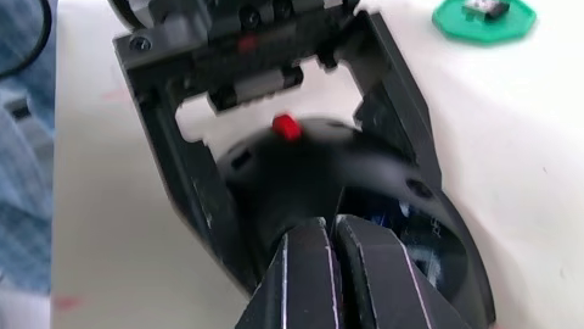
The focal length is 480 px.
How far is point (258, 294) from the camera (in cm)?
6.9
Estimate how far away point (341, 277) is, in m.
0.071
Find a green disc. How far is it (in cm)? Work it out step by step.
Location: (453, 17)
Edge pixels: (433, 18), (535, 18)
Size in pixels = 535 − 433 = 102 px
Real size ≈ 4.5 cm
Distance from the camera = focal length × real size ÷ size in pixels = 480 × 4.5 ÷ 102 = 21.2 cm
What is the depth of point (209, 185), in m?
0.132
